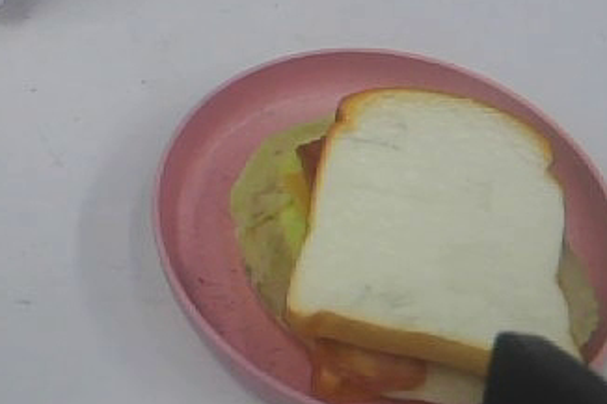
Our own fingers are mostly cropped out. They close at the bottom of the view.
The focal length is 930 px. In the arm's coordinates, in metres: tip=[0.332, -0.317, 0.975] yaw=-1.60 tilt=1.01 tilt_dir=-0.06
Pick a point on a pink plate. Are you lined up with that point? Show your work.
Pink plate: pixel (200, 255)
Where the gripper would land if lowered vertically: below the picture
Error right in the picture ≈ 0.012 m
Error up in the picture ≈ 0.175 m
Picture right, in the arm's axes = (cos(yaw), sin(yaw)) = (cos(-1.60), sin(-1.60)) = (-0.029, -1.000)
Picture up, in the arm's axes = (-sin(yaw), cos(yaw)) = (1.000, -0.029)
Move = error right × picture right + error up × picture up = 0.012 × (-0.029, -1.000) + 0.175 × (1.000, -0.029) = (0.175, -0.017) m
New position = tip + move = (0.332, -0.317) + (0.175, -0.017) = (0.507, -0.334) m
Distance to move = √(0.175² + (-0.017)²) = 0.176 m
Lined up (within 0.02 m)? 0.176 ≥ 0.02, so no
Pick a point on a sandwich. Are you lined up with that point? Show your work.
Sandwich: pixel (421, 231)
Where the gripper would land if lowered vertically: below the picture
Error right in the picture ≈ 0.100 m
Error up in the picture ≈ 0.159 m
Picture right, in the arm's axes = (cos(yaw), sin(yaw)) = (cos(-1.60), sin(-1.60)) = (-0.029, -1.000)
Picture up, in the arm's axes = (-sin(yaw), cos(yaw)) = (1.000, -0.029)
Move = error right × picture right + error up × picture up = 0.100 × (-0.029, -1.000) + 0.159 × (1.000, -0.029) = (0.156, -0.105) m
New position = tip + move = (0.332, -0.317) + (0.156, -0.105) = (0.488, -0.422) m
Distance to move = √(0.156² + (-0.105)²) = 0.188 m
Lined up (within 0.02 m)? 0.188 ≥ 0.02, so no
